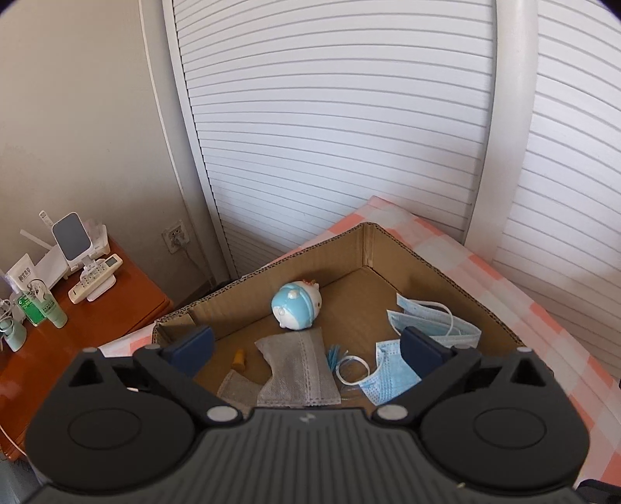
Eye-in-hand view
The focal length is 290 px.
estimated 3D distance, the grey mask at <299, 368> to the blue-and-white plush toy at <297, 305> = 0.060 m
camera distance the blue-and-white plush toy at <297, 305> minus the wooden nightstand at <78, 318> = -0.140 m
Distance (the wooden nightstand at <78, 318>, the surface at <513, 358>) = 0.600 m
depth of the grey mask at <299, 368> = 0.230 m
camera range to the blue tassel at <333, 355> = 0.258 m
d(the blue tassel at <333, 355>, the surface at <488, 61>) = 0.392 m
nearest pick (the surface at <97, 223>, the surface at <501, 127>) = the surface at <501, 127>
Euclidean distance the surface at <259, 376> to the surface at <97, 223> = 0.686 m
